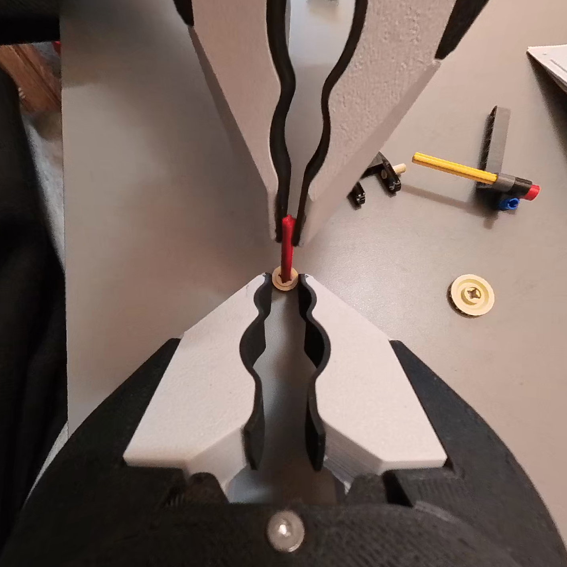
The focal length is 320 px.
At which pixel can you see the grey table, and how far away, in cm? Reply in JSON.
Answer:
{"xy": [150, 131], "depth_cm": 18.5}

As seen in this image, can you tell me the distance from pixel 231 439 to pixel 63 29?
0.27m

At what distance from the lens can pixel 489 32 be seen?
0.22 metres

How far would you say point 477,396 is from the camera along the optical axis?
0.14 metres

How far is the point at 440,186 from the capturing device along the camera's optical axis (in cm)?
17.8

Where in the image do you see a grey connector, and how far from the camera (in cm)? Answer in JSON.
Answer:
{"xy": [507, 183], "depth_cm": 15.7}

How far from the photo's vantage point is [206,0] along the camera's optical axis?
0.262 feet

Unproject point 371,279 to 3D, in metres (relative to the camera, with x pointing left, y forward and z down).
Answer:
(-0.043, 0.158, -0.001)

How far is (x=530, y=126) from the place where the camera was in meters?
0.19

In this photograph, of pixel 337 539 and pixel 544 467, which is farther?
pixel 544 467

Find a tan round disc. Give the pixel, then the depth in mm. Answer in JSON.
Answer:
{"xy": [472, 294], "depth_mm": 156}

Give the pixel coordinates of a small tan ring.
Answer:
(280, 283)

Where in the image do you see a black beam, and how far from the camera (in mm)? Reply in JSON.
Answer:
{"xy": [497, 139], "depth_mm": 180}

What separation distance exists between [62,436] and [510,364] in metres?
0.23

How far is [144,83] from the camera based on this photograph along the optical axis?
0.644ft

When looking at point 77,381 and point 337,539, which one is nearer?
point 337,539

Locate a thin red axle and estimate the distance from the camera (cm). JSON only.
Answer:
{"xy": [287, 251], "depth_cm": 12.6}

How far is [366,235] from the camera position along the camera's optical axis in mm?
167

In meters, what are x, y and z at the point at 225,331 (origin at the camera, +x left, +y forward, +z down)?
(0.018, 0.096, 0.015)

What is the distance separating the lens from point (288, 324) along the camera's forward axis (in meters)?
0.15

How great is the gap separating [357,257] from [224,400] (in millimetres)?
110

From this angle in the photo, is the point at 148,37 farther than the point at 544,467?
Yes
